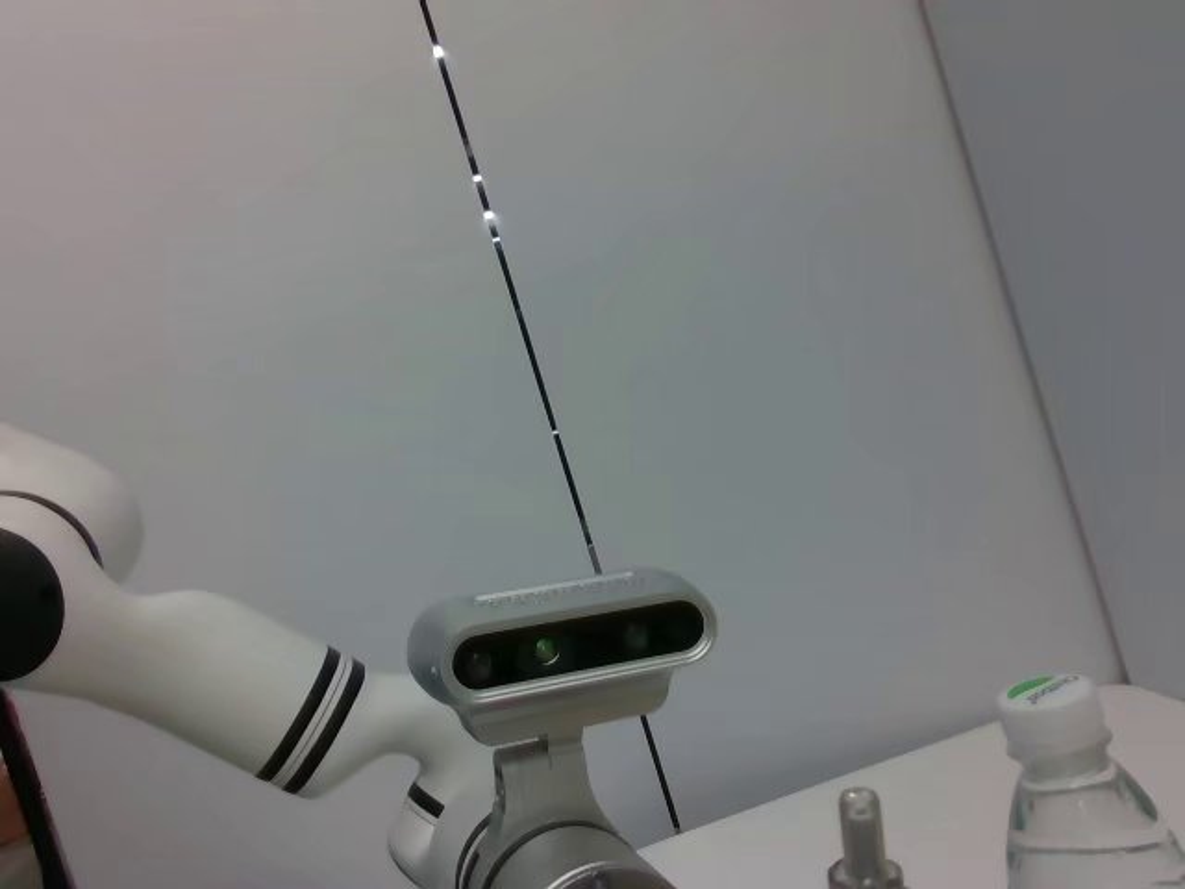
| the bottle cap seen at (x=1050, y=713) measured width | 3.0 cm |
